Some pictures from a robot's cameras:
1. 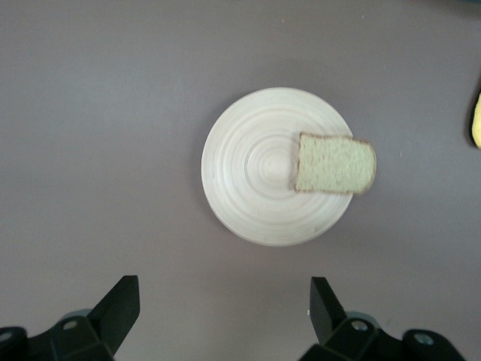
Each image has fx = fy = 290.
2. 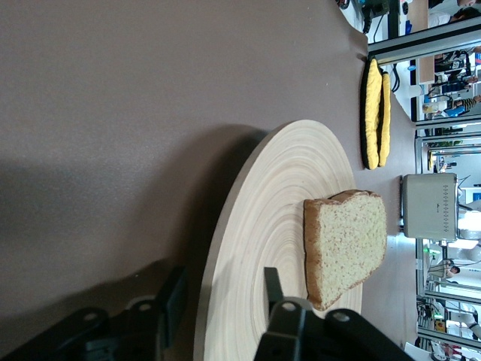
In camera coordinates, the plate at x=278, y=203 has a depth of 0.253 m.
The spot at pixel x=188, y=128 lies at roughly 0.197 m from the camera.
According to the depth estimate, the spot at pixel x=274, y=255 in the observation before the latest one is 0.629 m from the camera.
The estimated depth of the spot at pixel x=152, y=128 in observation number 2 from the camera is 0.173 m.
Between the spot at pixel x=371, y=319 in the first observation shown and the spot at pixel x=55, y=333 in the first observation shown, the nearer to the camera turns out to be the spot at pixel x=55, y=333 in the first observation shown.
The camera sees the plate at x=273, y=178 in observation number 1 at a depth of 0.590 m.
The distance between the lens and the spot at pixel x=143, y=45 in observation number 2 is 0.168 m.
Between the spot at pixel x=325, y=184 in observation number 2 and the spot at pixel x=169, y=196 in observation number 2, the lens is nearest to the spot at pixel x=169, y=196 in observation number 2.
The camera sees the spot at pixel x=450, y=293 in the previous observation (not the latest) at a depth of 0.653 m.
